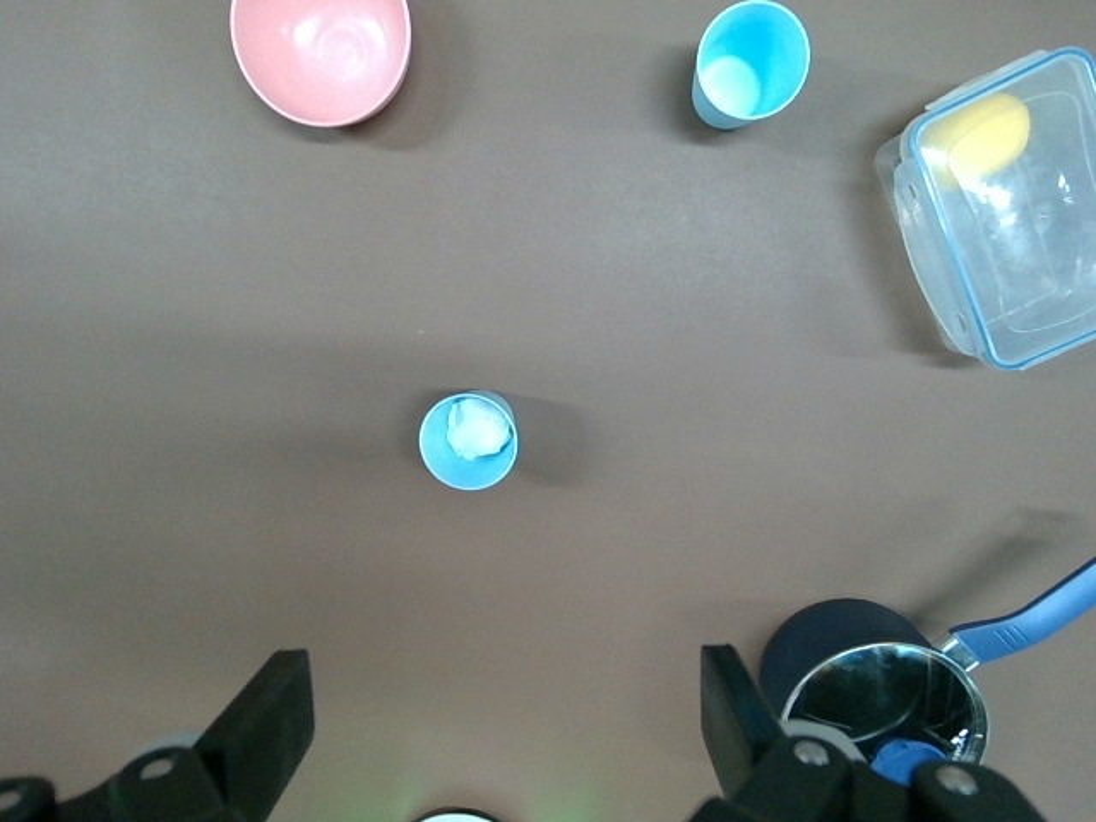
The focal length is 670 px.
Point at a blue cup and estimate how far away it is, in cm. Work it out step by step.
Pixel: (756, 47)
Edges: (696, 65), (809, 65)
Apparent size = 809 - 696 = 113 px
True size ≈ 8.7 cm
Depth = focal length × true size / apparent size = 670 × 8.7 / 113 = 51.6 cm
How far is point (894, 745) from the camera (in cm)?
51.1
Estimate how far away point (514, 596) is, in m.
0.627
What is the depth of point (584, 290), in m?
0.565
